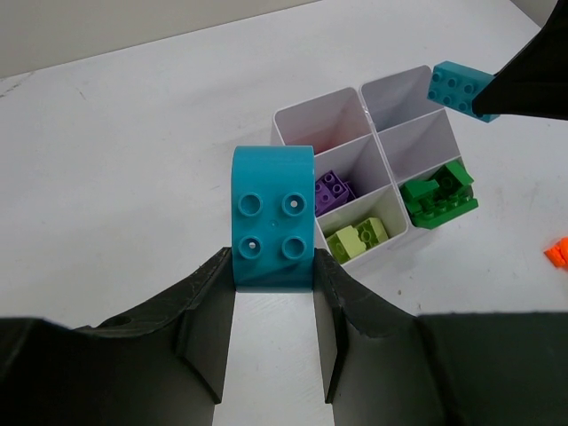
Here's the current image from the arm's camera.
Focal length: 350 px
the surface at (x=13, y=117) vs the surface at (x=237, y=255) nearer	the surface at (x=237, y=255)
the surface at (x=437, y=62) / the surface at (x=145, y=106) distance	472 millimetres
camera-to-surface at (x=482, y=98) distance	276 millimetres
